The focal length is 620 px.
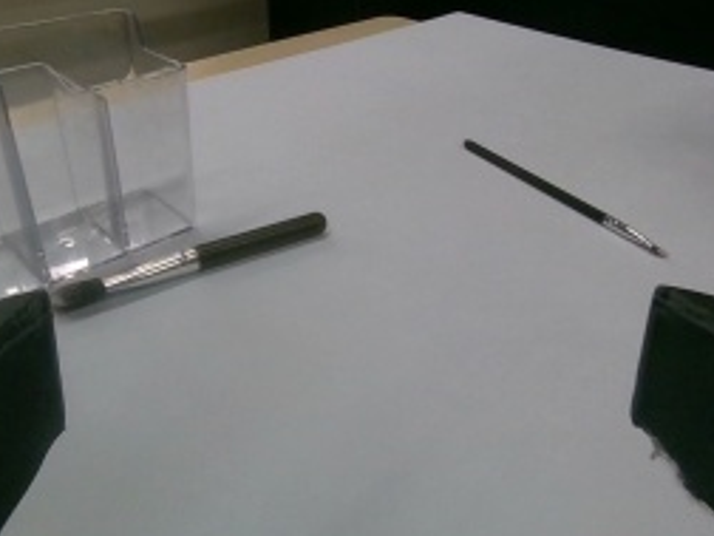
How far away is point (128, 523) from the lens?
181 mm

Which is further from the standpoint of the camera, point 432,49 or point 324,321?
point 432,49

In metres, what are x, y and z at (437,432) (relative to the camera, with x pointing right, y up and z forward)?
(0.028, -0.059, 0.224)

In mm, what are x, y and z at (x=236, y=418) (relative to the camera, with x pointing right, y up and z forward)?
(-44, -55, 219)

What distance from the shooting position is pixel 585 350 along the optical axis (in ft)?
0.878

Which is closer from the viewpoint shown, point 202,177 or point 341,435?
point 341,435

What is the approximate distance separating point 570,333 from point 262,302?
0.135 metres

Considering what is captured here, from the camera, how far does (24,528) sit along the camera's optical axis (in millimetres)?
176

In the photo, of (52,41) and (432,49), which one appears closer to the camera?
(52,41)

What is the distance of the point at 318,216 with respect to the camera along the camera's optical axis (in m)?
0.321

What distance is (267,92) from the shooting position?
1.601 feet

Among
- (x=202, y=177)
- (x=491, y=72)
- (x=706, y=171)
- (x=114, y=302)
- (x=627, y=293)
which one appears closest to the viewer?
(x=114, y=302)

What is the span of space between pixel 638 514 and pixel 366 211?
198 mm

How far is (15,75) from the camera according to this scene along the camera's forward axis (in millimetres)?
215

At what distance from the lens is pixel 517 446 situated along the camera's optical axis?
8.74 inches

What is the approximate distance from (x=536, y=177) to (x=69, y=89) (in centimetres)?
27.2

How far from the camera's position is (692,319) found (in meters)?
0.079

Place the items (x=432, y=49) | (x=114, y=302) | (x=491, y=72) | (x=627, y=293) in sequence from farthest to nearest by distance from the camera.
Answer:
(x=432, y=49), (x=491, y=72), (x=627, y=293), (x=114, y=302)

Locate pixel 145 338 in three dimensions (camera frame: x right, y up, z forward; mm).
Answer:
(-88, -30, 248)

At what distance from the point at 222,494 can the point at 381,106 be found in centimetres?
35.3

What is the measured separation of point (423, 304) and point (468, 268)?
4.0 cm

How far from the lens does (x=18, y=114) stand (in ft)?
0.729

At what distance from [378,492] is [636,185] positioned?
0.923 ft
